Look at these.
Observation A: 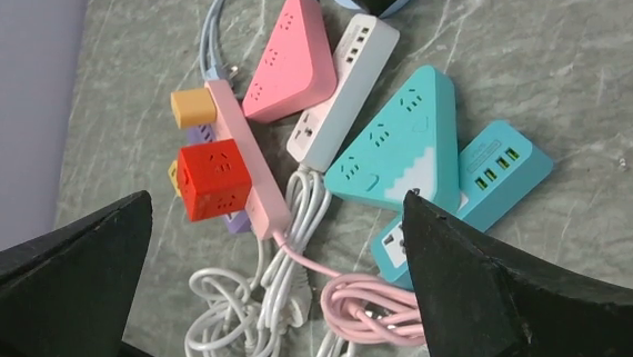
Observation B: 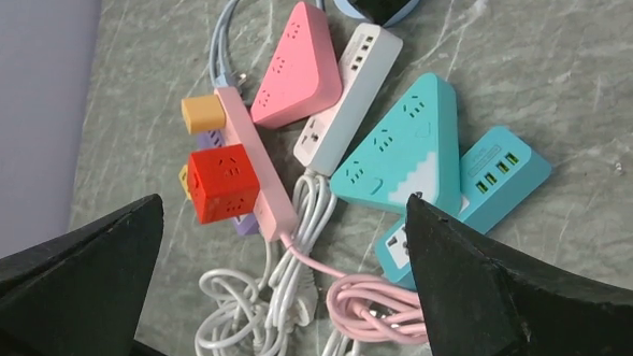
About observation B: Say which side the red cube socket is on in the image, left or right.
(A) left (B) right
A
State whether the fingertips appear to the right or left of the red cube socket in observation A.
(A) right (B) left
A
